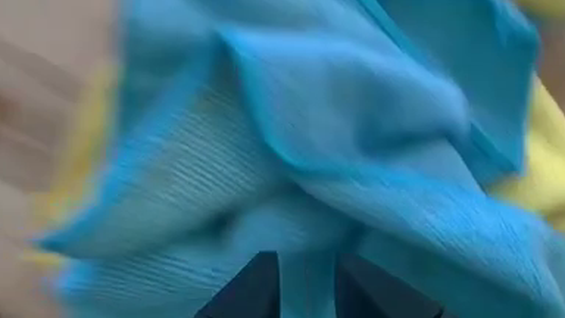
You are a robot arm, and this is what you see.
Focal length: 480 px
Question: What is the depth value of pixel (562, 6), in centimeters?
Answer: 19.6

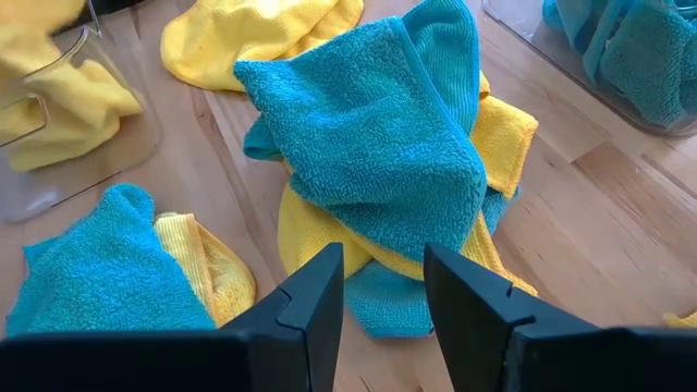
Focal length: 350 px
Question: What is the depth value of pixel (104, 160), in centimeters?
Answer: 31.9

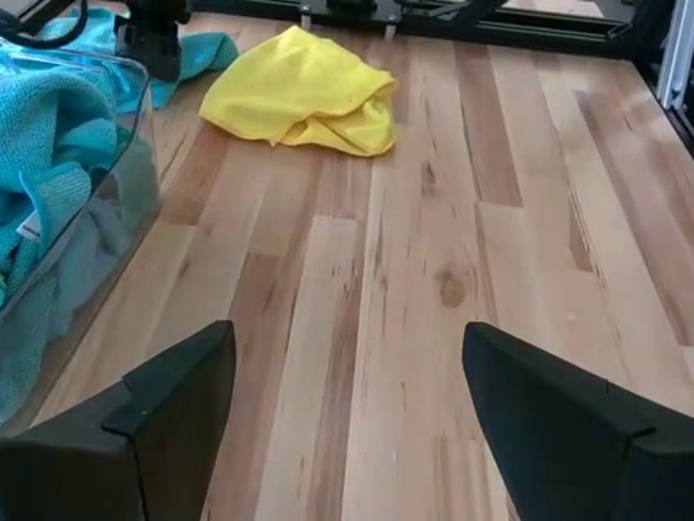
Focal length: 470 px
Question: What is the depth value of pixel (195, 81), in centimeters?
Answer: 49.1

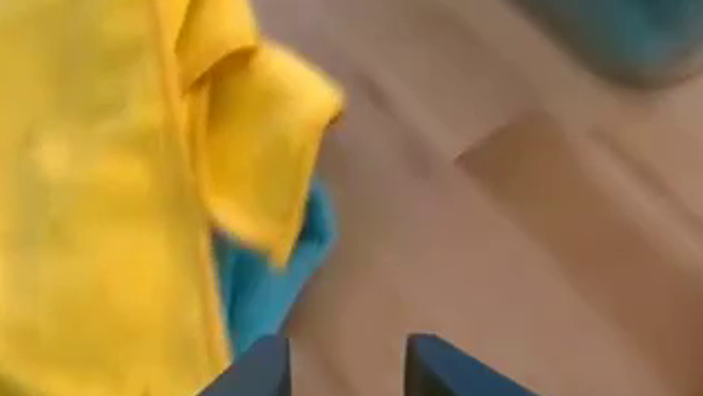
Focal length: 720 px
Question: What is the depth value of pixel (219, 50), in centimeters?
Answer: 24.1

